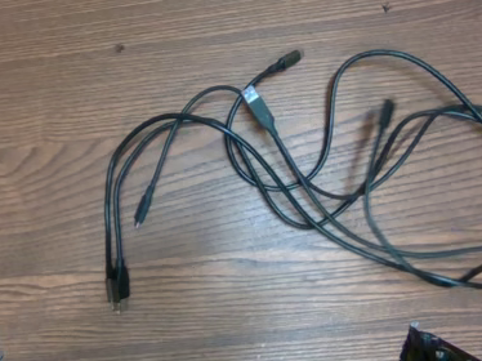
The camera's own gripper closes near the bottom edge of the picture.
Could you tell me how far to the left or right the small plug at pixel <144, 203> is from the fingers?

Left by 56 mm.

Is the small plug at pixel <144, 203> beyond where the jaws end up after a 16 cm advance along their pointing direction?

Yes.

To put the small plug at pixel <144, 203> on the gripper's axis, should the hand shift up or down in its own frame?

Down.

